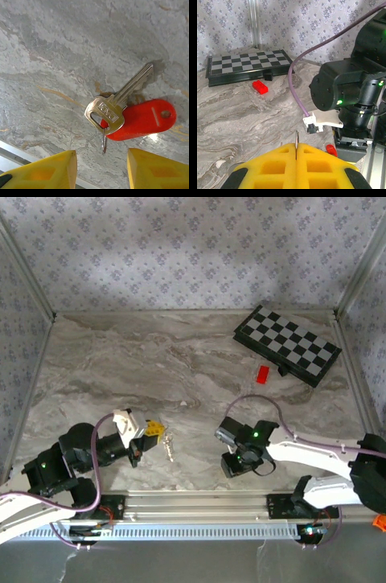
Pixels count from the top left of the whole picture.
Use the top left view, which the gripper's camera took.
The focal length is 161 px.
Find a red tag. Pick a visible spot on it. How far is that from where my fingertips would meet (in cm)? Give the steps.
Where the fingertips would meet: pixel (102, 157), depth: about 9.3 cm
Red tag: pixel (143, 118), depth: about 10.0 cm
Forward = object depth - fingertip depth = 10.0 - 9.3 = 0.7 cm
Right of the fingertips: about 2.6 cm
Down from the fingertips: about -2.2 cm
Total distance = sqrt(forward^2 + right^2 + down^2) = sqrt(0.7^2 + 2.6^2 + (-2.2)^2) = 3.5 cm
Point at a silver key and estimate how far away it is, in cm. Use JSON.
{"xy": [117, 105], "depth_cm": 10.0}
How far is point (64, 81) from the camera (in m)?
0.104
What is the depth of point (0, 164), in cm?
15.1
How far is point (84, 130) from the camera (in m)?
0.116
